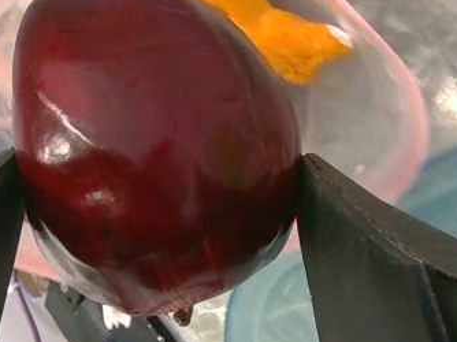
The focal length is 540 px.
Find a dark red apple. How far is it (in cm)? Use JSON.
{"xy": [158, 129], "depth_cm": 10.9}
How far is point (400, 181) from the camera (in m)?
0.261
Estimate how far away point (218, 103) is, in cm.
11.5
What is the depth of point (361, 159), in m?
0.268
